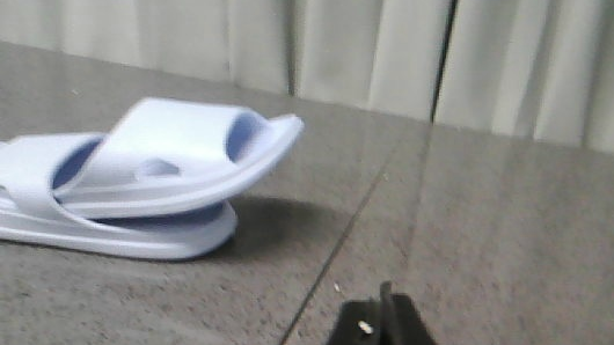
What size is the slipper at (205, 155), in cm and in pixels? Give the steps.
True span ≈ 16.0 cm
Endpoints: (73, 160), (286, 152)
Apparent span = √((286 - 73)² + (160 - 152)²) = 213 px
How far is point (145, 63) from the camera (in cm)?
82.1
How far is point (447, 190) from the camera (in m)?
0.562
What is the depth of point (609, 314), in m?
0.408
